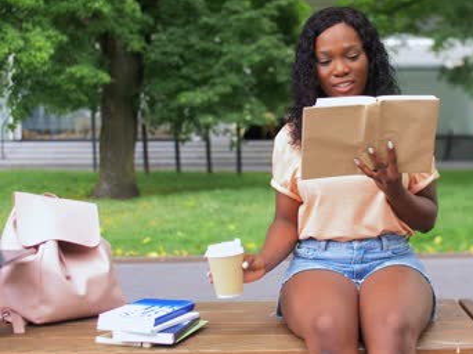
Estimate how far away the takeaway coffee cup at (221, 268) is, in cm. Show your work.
Edges: (224, 241), (224, 298)
True size ≈ 18.6 cm
Size in pixels = 298 - 241 = 57 px
Focal length ≈ 910 px
Depth = focal length * true size / size in pixels = 910 * 18.6 / 57 = 296.9 cm
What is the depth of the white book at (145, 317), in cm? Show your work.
Edges: (102, 312), (190, 312)
True size ≈ 28.3 cm
Size in pixels = 190 - 102 = 88 px
Depth = focal length * true size / size in pixels = 910 * 28.3 / 88 = 292.6 cm
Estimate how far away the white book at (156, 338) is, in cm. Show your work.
Edges: (112, 338), (207, 322)
True size ≈ 30.5 cm
Size in pixels = sqrt((207 - 112)^2 + (338 - 322)^2) = 96 px
Depth = focal length * true size / size in pixels = 910 * 30.5 / 96 = 289.1 cm
